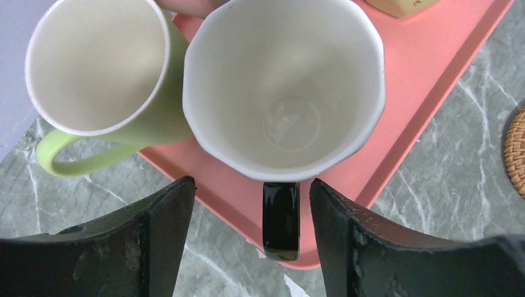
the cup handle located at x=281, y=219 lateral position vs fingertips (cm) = 1.5 right
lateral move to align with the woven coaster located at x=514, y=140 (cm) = 18.5 right
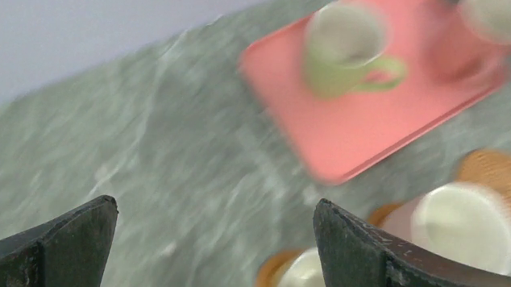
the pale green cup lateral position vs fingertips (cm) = 13.9 right
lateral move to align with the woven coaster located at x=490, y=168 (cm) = 32.8 right
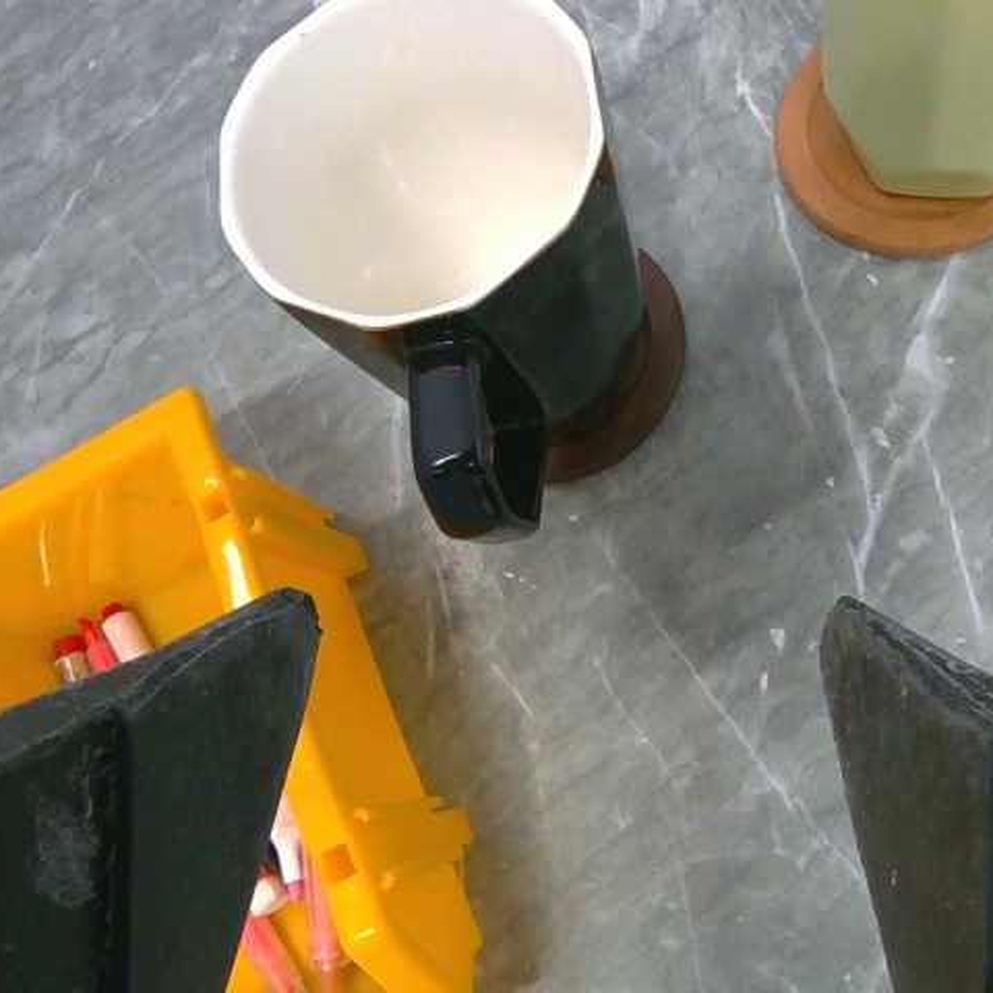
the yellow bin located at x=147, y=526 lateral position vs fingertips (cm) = 12.5 left
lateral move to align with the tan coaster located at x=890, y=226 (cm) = 9.5 right
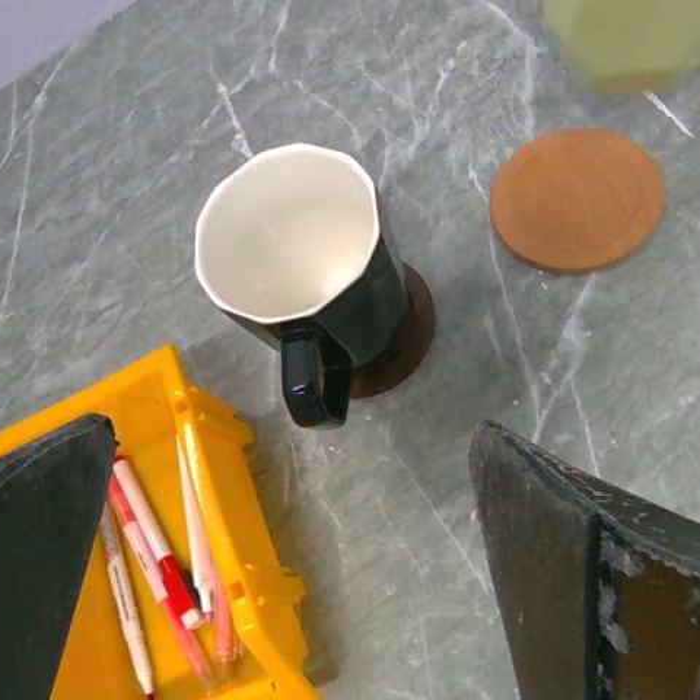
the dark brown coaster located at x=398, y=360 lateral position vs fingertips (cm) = 5.2 right
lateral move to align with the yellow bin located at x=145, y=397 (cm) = 8.5 left
